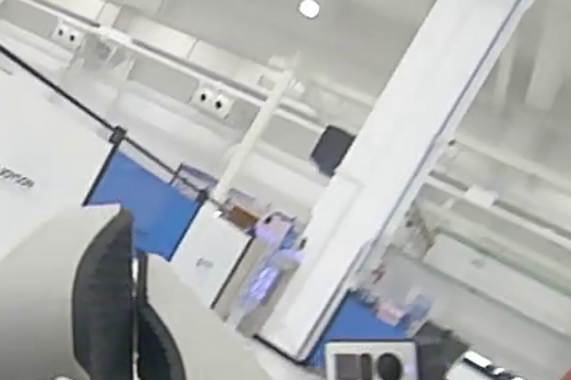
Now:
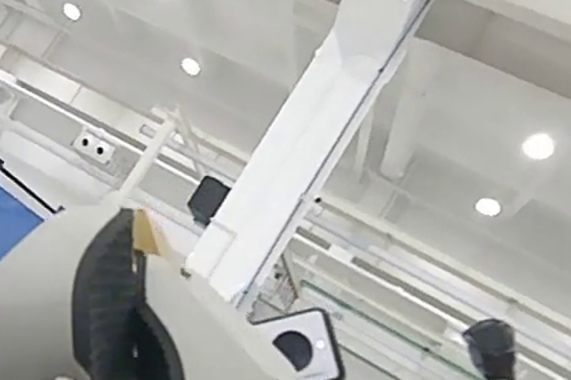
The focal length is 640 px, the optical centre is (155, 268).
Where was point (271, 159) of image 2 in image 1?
[399, 102]
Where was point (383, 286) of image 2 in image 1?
[530, 229]
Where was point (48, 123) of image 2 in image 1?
[166, 80]
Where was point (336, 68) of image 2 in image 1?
out of view
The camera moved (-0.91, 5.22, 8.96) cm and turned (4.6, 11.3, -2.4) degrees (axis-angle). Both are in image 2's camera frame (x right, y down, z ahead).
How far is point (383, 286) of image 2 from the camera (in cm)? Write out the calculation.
In image 1: (530, 229)
Lens distortion: too large to triangulate
Depth: about 615.4 cm
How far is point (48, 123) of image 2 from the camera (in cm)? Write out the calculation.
In image 1: (166, 80)
Lens distortion: small
Corrected for the turn = (166, 80) rotated by (-4.6, -11.3, 2.4) degrees = (46, 130)
Shift in y = 130 - 123 = 7 px, too small to triangulate
Depth: about 657.9 cm
